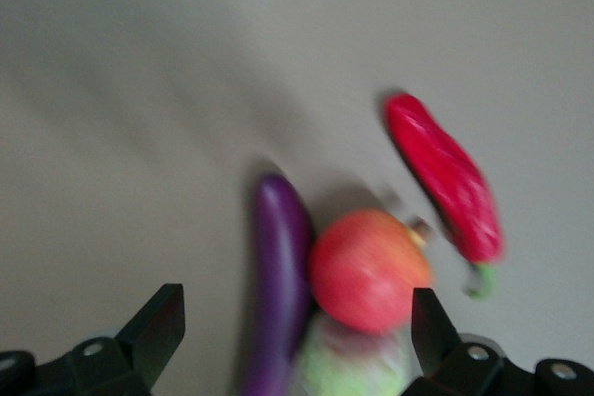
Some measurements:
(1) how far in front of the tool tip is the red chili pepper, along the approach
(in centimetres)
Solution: 9.3cm.
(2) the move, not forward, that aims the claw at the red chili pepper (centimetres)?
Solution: Right 9.3cm; up 4.6cm.
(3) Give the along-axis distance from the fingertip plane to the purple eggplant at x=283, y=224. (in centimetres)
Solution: 8.1cm.
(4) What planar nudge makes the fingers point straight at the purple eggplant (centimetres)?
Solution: Left 1.5cm; up 1.7cm.
